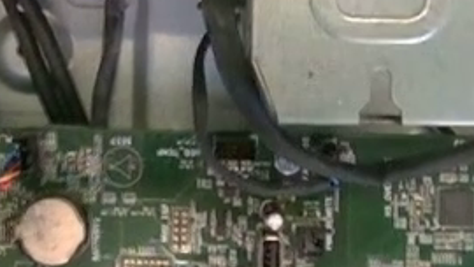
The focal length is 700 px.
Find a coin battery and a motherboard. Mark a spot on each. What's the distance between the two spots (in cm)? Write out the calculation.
Coin battery: at (53, 223), depth ~ 20.8 cm
Motherboard: at (423, 243), depth ~ 21.1 cm
Offset across the image ~ 11.2 cm
Depth offset = 21.1 - 20.8 = 0.3 cm
Total distance = sqrt(offset across the image**2 + depth offset**2) = sqrt(11.2**2 + 0.3**2) = 11.2 cm
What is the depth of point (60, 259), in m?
0.207
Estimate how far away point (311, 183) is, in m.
0.212
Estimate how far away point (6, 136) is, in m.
0.214
